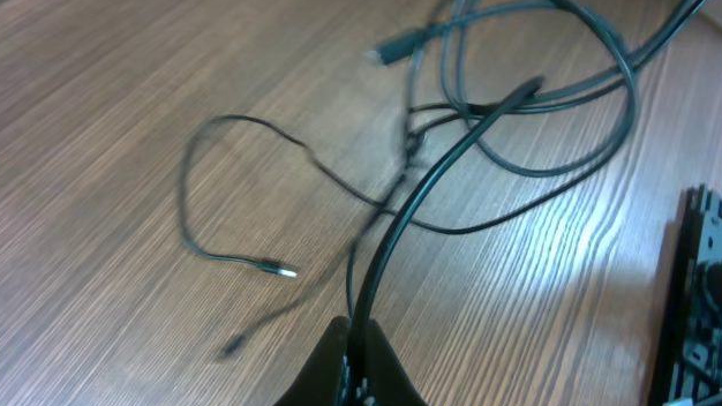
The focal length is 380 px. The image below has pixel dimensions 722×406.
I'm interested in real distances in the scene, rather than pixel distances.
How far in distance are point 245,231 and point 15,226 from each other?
17.1 cm

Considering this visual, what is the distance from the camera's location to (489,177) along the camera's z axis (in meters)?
0.42

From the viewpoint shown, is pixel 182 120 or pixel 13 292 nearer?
pixel 13 292

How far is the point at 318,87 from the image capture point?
39.8cm

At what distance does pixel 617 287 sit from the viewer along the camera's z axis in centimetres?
42.3

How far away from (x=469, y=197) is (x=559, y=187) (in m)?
0.13

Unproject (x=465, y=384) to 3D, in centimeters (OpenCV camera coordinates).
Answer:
(9.5, 16.6, 34.0)

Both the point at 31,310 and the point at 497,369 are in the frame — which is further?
the point at 497,369

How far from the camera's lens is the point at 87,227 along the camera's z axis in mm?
297

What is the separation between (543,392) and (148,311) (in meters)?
0.36

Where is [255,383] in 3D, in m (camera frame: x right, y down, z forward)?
(-0.084, 0.143, 0.294)

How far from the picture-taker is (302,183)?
0.36m

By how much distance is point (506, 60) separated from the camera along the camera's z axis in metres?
0.49

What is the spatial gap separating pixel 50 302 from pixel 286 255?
17.8 centimetres

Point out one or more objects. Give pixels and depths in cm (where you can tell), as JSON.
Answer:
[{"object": "dark cable", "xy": [418, 192]}, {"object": "black rack", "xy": [698, 307], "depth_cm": 40.7}]

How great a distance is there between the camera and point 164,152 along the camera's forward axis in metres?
0.33

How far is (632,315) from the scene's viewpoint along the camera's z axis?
41.7 centimetres

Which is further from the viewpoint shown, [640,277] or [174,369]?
[640,277]
